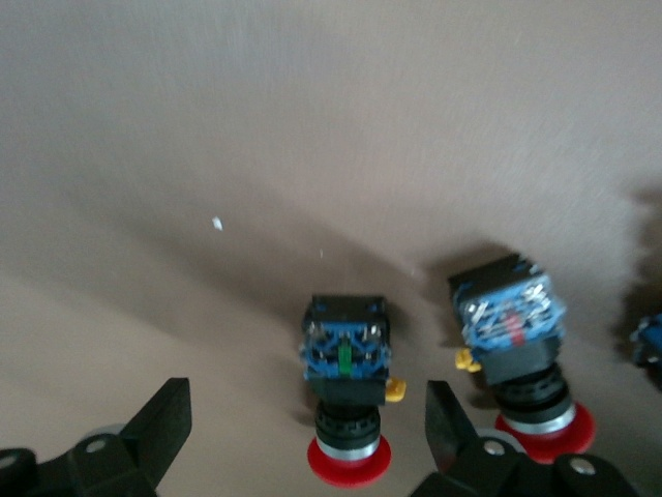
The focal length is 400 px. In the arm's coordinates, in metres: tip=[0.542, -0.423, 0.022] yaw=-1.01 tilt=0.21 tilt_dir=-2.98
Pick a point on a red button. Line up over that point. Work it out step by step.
Red button: at (349, 400)
Where the gripper would land: (310, 399)
Gap right in the picture ≈ 0.016 m
Gap up in the picture ≈ 0.002 m
Picture right, in the arm's axes = (cos(yaw), sin(yaw)) = (cos(-1.01), sin(-1.01)) = (0.532, -0.847)
Picture up, in the arm's axes = (-sin(yaw), cos(yaw)) = (0.847, 0.532)
Move = gap right × picture right + gap up × picture up = 0.016 × (0.532, -0.847) + 0.002 × (0.847, 0.532) = (0.010, -0.012) m
Goal = tip + move = (0.542, -0.423) + (0.010, -0.012) = (0.552, -0.435) m
Length of the move = √(0.010² + (-0.012)²) = 0.016 m
Lined up to begin with (within 0.02 m)? 0.016 < 0.02, so yes
